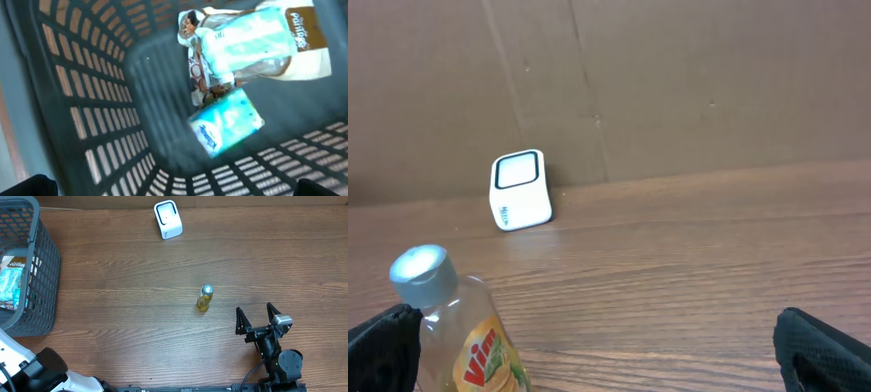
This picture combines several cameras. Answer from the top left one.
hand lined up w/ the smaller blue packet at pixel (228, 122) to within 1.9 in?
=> No.
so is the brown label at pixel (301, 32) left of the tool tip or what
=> No.
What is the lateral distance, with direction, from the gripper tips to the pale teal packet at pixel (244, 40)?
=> 3.9 in right.
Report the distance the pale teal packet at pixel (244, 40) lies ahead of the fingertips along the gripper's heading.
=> About 10.8 in.
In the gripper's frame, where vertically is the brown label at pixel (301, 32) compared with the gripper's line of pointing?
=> 0.1 in up.
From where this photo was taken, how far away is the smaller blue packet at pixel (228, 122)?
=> About 11.0 in.
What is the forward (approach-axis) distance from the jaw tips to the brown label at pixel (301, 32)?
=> About 12.1 in.
